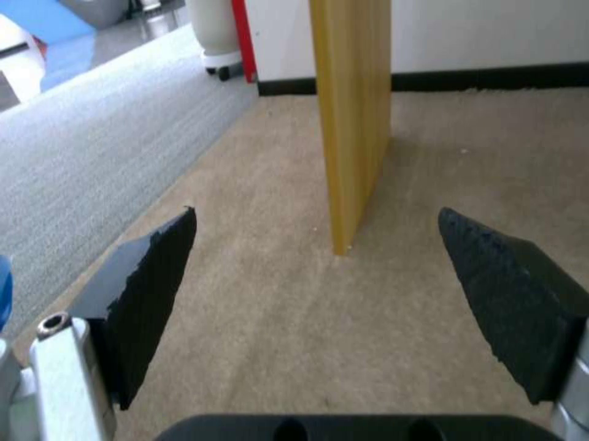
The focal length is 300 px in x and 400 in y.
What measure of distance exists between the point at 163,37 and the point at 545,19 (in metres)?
3.222

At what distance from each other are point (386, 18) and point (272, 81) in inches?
23.26

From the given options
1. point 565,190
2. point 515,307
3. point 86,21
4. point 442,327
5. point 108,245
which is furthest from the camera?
point 86,21

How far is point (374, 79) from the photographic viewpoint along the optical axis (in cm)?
60.4

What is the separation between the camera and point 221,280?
0.553m

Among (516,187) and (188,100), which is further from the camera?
(188,100)

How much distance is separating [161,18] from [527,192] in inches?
175.85

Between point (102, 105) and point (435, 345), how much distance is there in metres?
1.868

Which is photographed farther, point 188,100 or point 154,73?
point 154,73

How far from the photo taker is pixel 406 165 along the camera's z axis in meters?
0.680

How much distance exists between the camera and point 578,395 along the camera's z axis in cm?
7.1

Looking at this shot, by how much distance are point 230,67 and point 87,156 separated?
2.315ft

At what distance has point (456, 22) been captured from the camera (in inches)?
32.64

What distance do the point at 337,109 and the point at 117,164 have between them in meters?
0.923

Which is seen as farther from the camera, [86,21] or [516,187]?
[86,21]

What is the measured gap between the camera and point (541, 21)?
748mm

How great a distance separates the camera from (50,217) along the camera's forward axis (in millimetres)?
868

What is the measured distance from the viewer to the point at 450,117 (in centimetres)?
78.7

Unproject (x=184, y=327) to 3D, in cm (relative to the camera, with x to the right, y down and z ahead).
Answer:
(-18.9, 13.9, 49.9)

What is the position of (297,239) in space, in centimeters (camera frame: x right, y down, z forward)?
(0.4, 3.0, 58.8)

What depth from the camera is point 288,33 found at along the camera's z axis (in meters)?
1.049

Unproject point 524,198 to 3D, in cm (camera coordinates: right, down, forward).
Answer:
(42.1, -2.8, 53.3)

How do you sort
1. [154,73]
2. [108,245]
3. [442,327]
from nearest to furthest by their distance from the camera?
[442,327] → [108,245] → [154,73]
